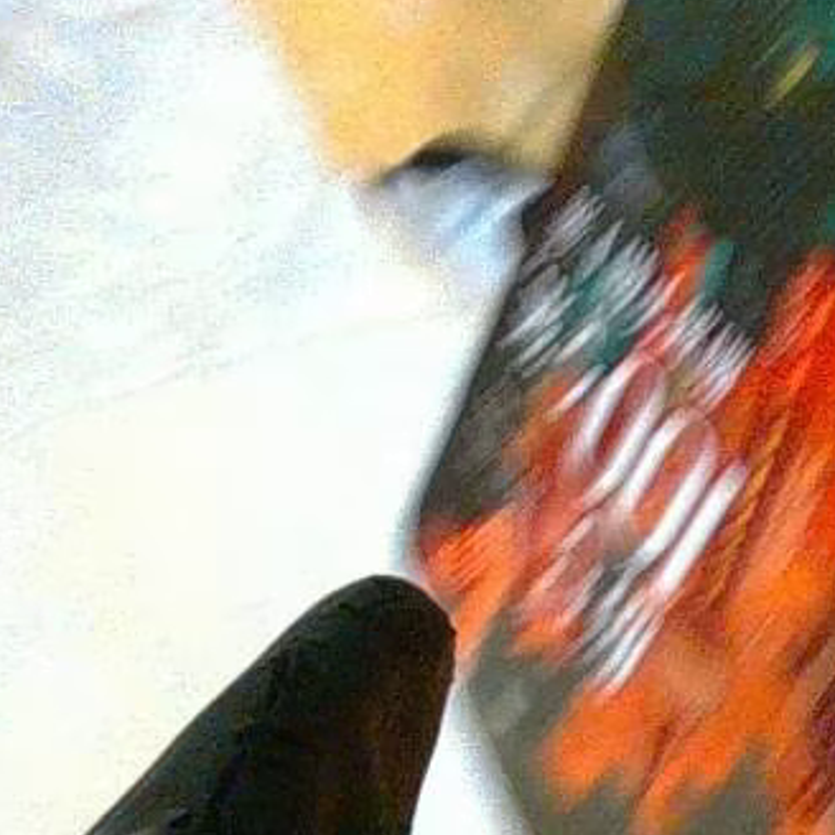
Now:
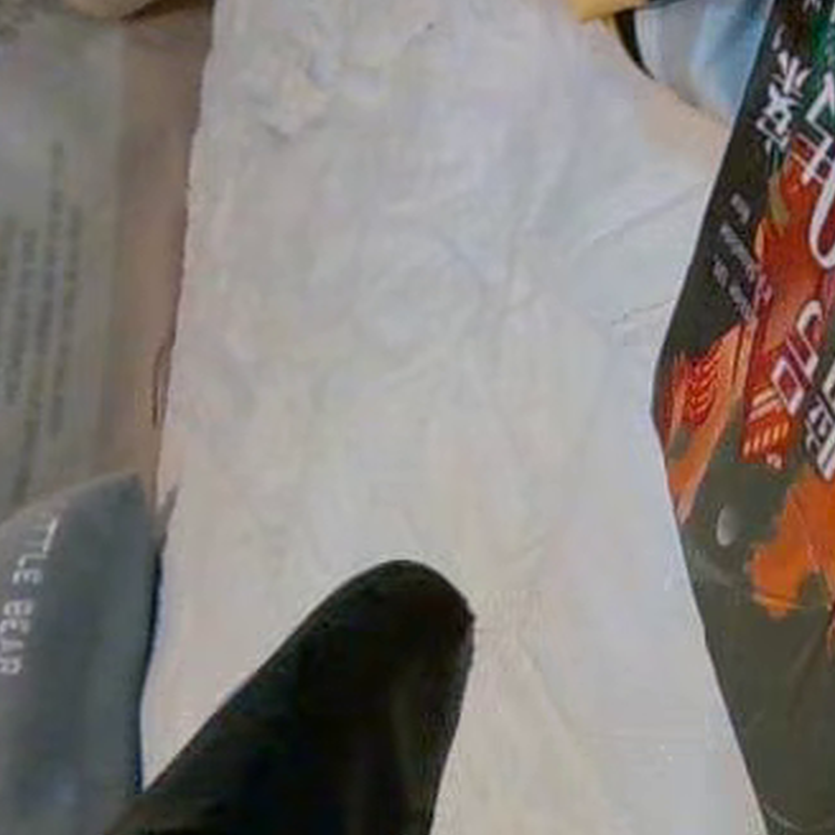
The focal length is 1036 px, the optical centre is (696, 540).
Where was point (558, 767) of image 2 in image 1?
out of view
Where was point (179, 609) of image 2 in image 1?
out of view
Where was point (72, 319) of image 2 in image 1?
out of view
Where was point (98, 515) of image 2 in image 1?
out of view
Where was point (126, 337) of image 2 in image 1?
out of view
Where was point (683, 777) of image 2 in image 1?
out of view
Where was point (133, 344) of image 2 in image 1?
out of view
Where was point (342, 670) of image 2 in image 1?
on the gripper
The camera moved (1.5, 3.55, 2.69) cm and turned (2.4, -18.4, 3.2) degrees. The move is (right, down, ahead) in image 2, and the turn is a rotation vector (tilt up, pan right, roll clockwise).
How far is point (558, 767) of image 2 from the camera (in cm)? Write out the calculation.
In image 1: out of view, so can't triangulate
Depth: about 26.3 cm
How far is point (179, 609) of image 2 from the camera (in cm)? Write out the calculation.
In image 1: out of view, so can't triangulate
Depth: about 78.9 cm
